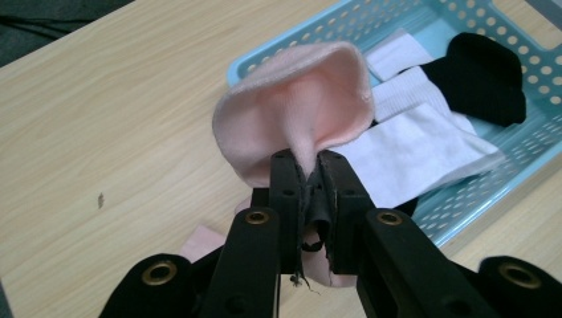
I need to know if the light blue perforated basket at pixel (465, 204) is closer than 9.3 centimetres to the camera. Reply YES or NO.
NO

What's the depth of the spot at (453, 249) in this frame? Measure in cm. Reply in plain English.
From where the picture was taken, the spot at (453, 249) is about 27.8 centimetres away.

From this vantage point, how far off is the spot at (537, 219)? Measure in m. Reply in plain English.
The spot at (537, 219) lies at roughly 0.287 metres from the camera.

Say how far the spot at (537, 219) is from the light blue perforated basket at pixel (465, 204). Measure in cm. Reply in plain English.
Going straight from the spot at (537, 219) to the light blue perforated basket at pixel (465, 204) covers 13.1 centimetres.

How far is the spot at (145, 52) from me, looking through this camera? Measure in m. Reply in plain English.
Measured from the camera, the spot at (145, 52) is 0.352 metres away.

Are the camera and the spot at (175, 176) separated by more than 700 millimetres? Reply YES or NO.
NO

